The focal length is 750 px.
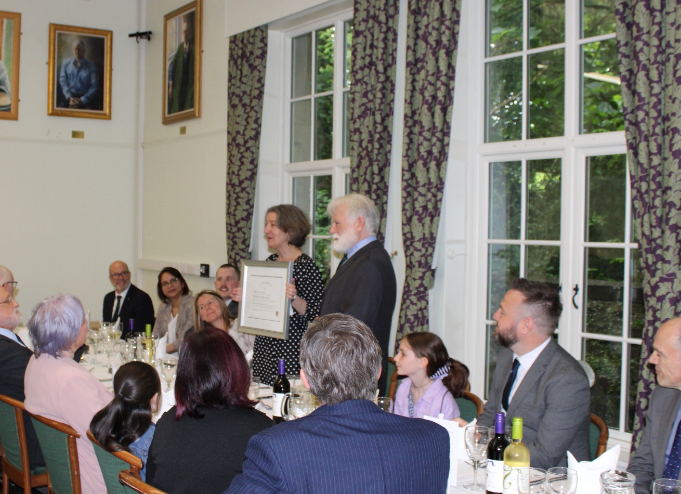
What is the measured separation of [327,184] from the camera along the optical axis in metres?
7.64

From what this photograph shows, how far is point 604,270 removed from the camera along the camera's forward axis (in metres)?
4.96

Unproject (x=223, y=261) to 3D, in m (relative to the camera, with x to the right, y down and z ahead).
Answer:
(-1.35, 0.17, 8.64)

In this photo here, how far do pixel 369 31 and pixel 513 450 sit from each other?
15.0 feet

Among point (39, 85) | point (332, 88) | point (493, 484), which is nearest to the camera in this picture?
point (493, 484)

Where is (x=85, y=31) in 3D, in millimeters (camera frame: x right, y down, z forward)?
(-3368, -2846, 9996)

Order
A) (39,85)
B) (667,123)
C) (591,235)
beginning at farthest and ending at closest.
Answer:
(39,85) → (591,235) → (667,123)

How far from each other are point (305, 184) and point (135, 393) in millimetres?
5186

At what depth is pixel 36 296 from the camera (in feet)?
32.4

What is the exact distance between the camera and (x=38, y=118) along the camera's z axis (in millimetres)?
9849

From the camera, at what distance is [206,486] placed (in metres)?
2.44

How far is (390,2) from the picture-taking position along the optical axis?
616 centimetres

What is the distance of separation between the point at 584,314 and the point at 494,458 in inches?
105

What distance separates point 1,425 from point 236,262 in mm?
4297

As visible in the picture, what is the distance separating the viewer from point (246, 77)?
806 cm

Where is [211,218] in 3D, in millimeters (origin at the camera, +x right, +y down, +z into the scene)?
(-1529, -335, 8889)

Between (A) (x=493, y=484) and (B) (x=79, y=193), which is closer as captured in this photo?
(A) (x=493, y=484)

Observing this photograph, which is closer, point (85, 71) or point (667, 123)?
point (667, 123)

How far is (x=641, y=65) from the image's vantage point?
4.33 metres

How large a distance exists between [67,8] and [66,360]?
7.52m

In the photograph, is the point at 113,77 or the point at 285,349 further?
the point at 113,77

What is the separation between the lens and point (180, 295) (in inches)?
289

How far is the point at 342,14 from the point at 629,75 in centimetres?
349
